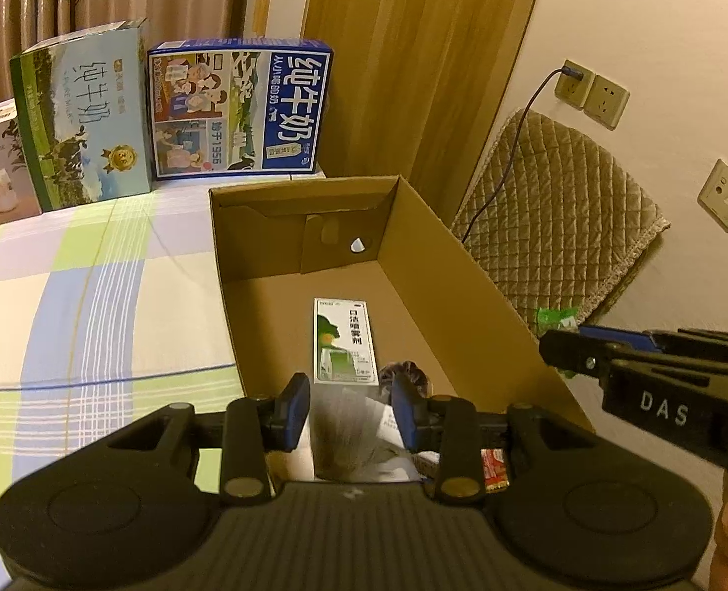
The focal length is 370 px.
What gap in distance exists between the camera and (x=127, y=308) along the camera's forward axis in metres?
0.36

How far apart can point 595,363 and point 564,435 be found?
0.09m

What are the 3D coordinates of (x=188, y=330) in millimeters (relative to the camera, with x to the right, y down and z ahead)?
(-188, 38, 366)

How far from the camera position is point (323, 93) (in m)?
0.52

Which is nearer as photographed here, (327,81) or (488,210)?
(327,81)

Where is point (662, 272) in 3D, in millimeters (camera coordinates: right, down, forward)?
(546, -40, 513)

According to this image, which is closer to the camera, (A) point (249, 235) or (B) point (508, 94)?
(A) point (249, 235)

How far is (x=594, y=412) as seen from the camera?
27.26 inches

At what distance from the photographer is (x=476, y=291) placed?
0.33m

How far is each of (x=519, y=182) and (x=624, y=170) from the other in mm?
245

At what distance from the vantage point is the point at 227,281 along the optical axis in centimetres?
41.6

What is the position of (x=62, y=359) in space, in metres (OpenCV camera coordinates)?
(-0.324, 0.070, 0.297)

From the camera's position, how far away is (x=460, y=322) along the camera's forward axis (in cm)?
35.6

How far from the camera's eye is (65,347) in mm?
307

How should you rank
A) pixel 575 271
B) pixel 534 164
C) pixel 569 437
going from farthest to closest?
pixel 534 164
pixel 575 271
pixel 569 437

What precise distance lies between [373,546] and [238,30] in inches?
59.16

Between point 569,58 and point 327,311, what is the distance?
2.392 feet

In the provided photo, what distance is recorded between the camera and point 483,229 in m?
0.82

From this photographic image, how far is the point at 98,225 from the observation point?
439 millimetres

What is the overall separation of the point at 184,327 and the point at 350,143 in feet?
1.74

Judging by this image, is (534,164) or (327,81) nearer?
(327,81)

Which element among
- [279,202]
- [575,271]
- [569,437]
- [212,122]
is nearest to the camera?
[569,437]

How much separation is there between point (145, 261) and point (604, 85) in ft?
2.76
